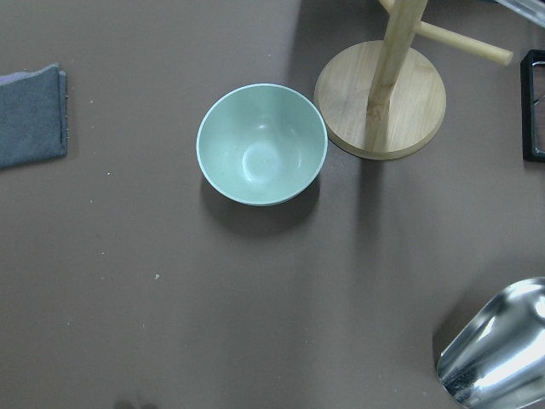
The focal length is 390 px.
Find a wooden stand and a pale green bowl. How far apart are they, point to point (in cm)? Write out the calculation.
Wooden stand: pixel (381, 103), depth ~ 44.1 cm
Pale green bowl: pixel (261, 143), depth ~ 44.6 cm
Offset in the image plane ~ 14.2 cm
Depth offset = 44.6 - 44.1 = 0.5 cm
Straight-line distance = sqrt(offset in the image plane**2 + depth offset**2) = sqrt(14.2**2 + 0.5**2) = 14.2 cm
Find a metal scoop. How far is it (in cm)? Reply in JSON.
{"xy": [498, 349], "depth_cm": 36.4}
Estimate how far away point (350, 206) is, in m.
0.432
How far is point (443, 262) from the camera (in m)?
0.409
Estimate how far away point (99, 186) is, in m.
0.458
